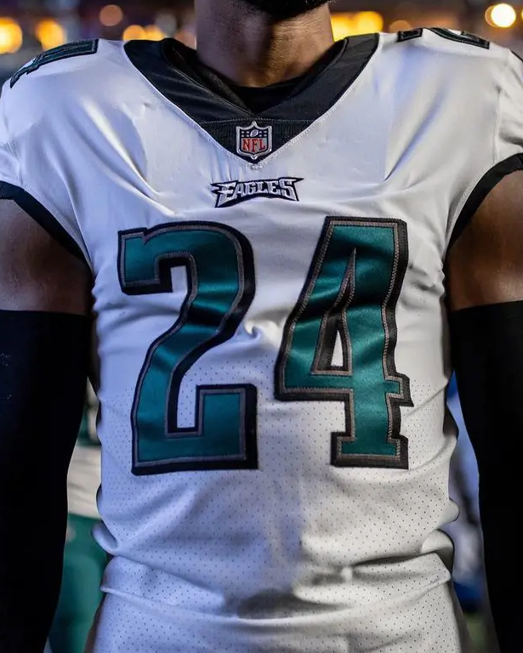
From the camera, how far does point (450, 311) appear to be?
4.62 ft

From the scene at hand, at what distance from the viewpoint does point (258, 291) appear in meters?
1.31

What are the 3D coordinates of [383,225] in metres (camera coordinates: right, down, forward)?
(0.11, -0.09, 1.33)

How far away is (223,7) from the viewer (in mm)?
1519

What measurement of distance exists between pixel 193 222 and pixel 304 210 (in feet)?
0.34

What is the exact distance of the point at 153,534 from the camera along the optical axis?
51.7 inches

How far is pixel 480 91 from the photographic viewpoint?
140 cm

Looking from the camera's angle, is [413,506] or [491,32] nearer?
[413,506]

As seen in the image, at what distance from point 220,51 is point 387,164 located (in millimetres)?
263

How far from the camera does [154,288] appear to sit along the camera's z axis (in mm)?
1341

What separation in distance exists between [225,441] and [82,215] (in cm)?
26

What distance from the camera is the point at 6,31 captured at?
20402 millimetres

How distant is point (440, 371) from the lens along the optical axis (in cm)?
139

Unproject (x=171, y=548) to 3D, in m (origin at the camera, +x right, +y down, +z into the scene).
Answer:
(-0.08, 0.20, 1.30)

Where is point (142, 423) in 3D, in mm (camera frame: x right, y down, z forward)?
(-110, 89, 1336)

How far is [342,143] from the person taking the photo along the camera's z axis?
4.48ft

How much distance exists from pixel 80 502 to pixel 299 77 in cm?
154

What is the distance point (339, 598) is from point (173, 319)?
298 mm

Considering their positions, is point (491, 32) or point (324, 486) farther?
point (491, 32)

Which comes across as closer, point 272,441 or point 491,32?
point 272,441

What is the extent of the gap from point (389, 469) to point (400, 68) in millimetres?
404
